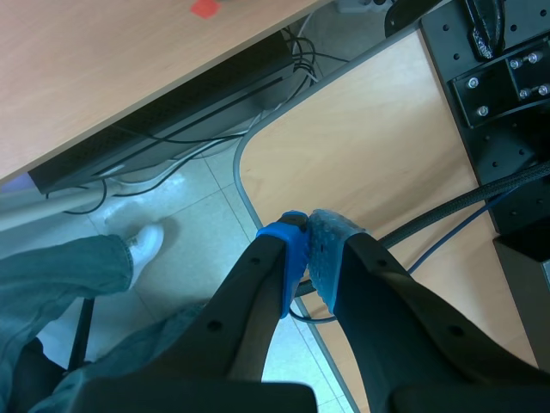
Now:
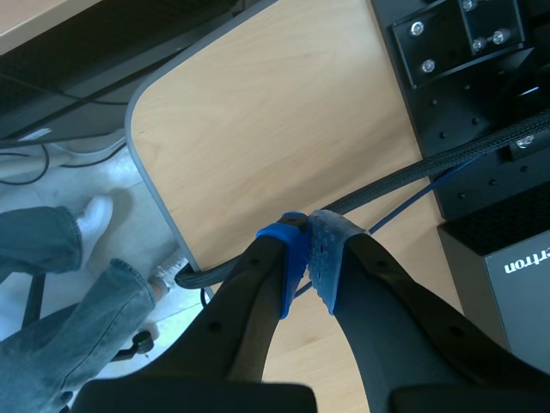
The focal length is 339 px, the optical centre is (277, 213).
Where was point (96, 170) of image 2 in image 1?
[144, 199]
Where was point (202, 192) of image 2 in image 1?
hidden
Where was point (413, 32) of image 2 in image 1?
[470, 85]
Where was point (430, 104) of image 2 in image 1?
[484, 139]
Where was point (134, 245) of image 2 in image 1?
[178, 268]
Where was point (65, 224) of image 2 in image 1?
[119, 252]
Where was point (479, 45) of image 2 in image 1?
[525, 94]
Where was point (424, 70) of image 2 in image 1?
[480, 114]
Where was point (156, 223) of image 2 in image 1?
[199, 246]
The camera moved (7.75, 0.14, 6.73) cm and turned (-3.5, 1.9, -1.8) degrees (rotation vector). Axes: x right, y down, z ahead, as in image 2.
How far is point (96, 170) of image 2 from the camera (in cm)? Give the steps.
Match in image 1: (144, 199)
Lens distortion: small
Without the rotation = (144, 199) rotated by (3.5, -1.9, 1.8) degrees = (131, 173)
Parallax in x = 131 - 96 = 35 px
Pixels from centre = 131 - 277 = -146 px
Depth = (focal length * move right - pixels from centre * move ahead) / parallax = (339 * 7.75 - (-146) * 6.73) / 35 = (2627.25 - (-982.58)) / 35 = 3609.83 / 35 = 103.1 cm
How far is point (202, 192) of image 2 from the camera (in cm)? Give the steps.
Match in image 1: hidden, so can't triangulate
Depth by eye: about 31.5 cm
